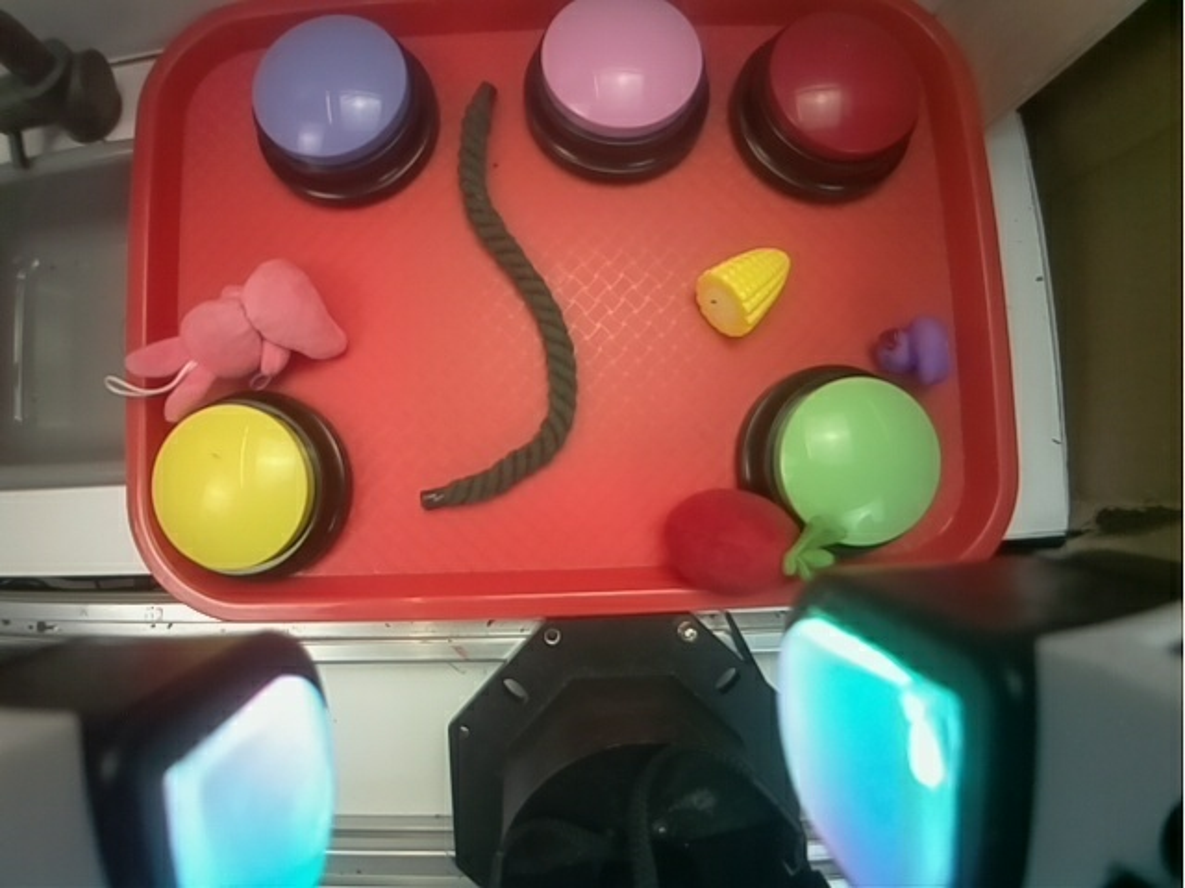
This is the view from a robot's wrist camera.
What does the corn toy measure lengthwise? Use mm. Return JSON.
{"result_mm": 44}
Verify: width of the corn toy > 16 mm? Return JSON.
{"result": true}
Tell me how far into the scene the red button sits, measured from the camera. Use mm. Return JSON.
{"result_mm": 253}
